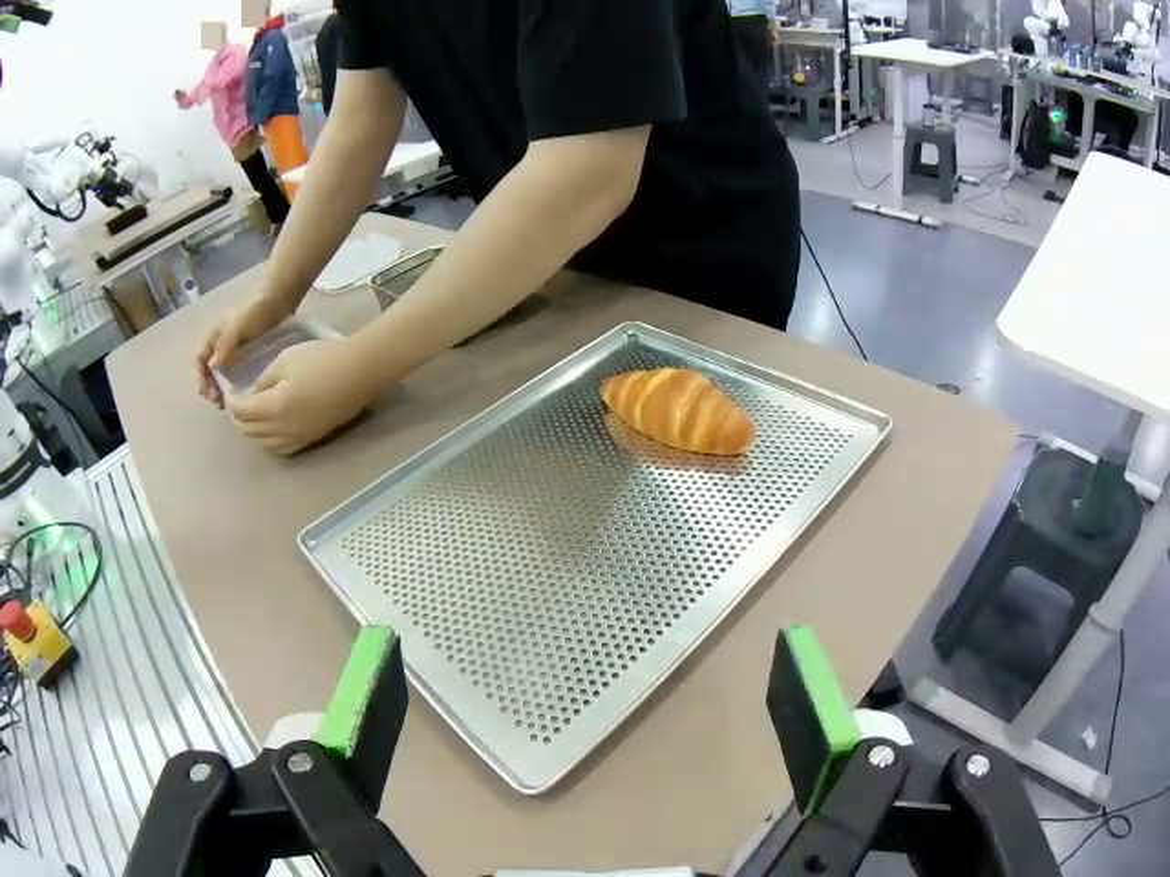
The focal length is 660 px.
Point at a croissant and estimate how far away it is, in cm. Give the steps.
Location: (671, 406)
Endpoints: (666, 442), (695, 371)
Apparent size = sqrt((695 - 666)^2 + (442 - 371)^2) = 77 px
Actual size ≈ 6.4 cm
Depth = focal length * actual size / apparent size = 660 * 6.4 / 77 = 54.9 cm
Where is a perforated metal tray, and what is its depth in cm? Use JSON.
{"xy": [551, 556], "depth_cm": 47.0}
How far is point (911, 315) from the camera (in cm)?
229.6
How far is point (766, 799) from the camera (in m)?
0.314
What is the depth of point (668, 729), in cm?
35.7
